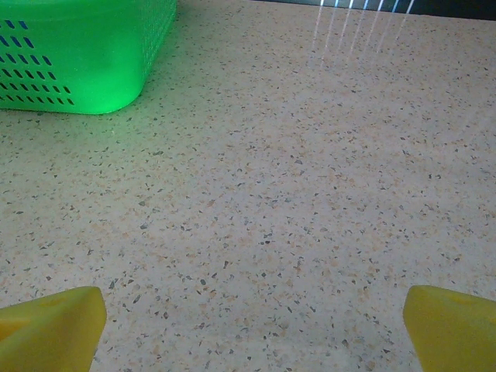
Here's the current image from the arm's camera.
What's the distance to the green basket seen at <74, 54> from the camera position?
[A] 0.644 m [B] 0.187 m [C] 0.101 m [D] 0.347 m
[B]
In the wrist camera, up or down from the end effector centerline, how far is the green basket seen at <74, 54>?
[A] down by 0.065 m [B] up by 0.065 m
[B]
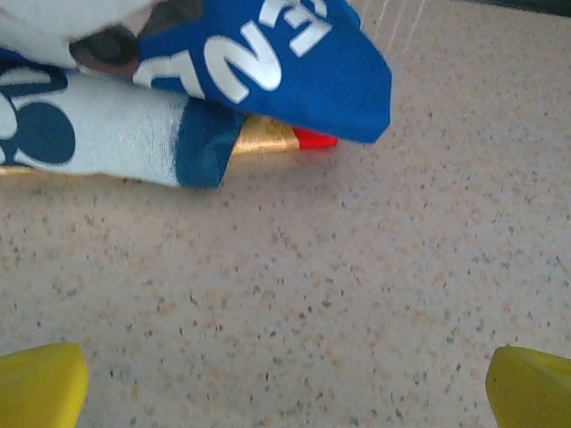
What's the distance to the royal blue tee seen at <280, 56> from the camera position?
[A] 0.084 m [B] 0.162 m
[B]
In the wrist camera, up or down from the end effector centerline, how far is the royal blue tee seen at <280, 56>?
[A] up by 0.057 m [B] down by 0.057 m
[A]
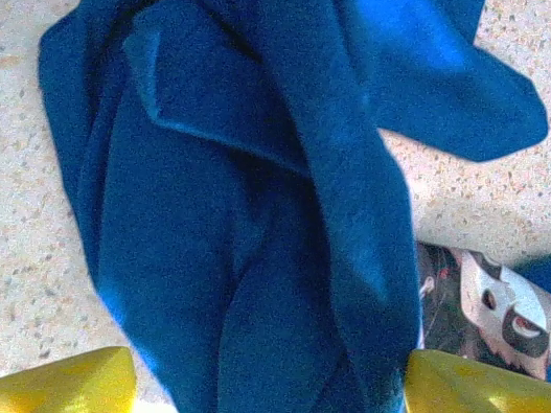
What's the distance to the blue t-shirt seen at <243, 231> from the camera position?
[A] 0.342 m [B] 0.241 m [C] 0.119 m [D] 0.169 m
[C]
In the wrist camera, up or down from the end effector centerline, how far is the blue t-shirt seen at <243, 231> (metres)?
Up by 0.016 m
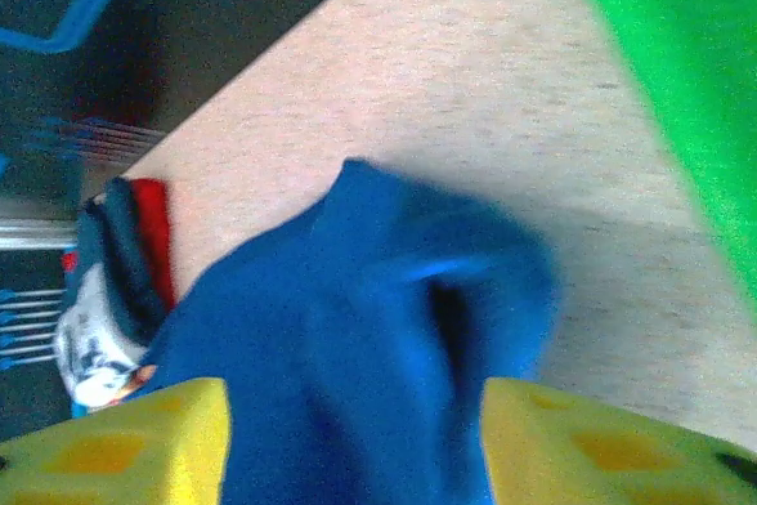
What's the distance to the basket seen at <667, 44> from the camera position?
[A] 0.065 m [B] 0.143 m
[B]
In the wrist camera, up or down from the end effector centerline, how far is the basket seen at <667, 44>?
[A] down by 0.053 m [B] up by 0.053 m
[B]
